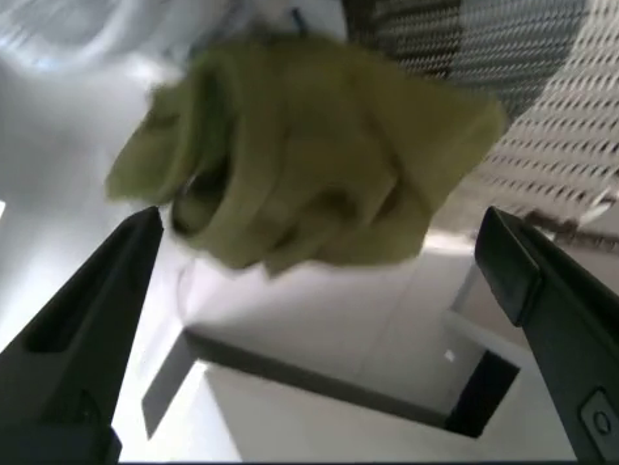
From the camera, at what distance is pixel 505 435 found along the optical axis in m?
0.978

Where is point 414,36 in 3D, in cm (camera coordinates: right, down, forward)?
(14.7, -27.6, 60.4)

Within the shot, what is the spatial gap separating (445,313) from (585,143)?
67.8cm

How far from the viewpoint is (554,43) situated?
0.476 metres

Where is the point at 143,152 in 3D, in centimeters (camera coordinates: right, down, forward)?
(-7.2, -3.5, 18.1)

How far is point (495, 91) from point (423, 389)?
764 millimetres

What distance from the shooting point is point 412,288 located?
911 millimetres

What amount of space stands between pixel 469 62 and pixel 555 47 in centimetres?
10.7

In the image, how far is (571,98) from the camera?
416 millimetres

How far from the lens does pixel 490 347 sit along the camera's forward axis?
894 millimetres

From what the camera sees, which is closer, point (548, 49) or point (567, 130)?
point (567, 130)

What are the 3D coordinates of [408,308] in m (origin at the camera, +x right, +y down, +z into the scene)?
(0.212, 0.163, 0.923)

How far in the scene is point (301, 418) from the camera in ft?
2.081

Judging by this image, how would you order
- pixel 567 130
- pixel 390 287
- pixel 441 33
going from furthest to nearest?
pixel 390 287, pixel 441 33, pixel 567 130

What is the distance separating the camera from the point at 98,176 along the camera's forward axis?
55.6 centimetres

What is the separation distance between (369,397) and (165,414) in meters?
0.495

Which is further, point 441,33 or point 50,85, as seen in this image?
point 441,33

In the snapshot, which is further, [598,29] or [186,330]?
[186,330]

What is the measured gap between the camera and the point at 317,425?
64.6 centimetres

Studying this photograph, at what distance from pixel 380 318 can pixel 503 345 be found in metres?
0.251

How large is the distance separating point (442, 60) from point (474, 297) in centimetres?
55.1

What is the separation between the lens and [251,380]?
2.166 feet

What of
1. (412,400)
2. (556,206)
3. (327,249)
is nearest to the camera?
(327,249)
